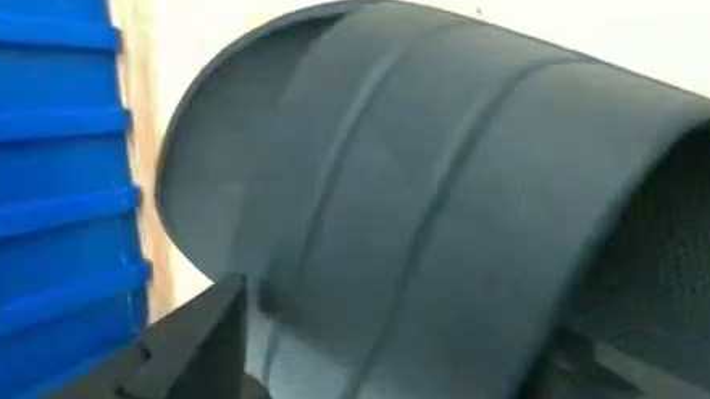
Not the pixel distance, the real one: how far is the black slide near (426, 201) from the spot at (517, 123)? A string stretched from the black slide near (426, 201) to the spot at (517, 123) would measure 1.8 cm.
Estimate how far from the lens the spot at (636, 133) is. The z-distance from the camera to the spot at (636, 133) is 7.5 cm.
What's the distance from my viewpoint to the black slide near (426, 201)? The depth of the black slide near (426, 201) is 8.4 cm.
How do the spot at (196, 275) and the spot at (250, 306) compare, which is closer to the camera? From the camera's viewpoint, the closer of the spot at (196, 275) and the spot at (250, 306) is the spot at (250, 306).
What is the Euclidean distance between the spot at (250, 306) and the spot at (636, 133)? The spot at (250, 306) and the spot at (636, 133) sit about 7.3 cm from each other.
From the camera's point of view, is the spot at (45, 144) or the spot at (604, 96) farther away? Between the spot at (604, 96) and the spot at (45, 144), the more distant from the lens is the spot at (45, 144).
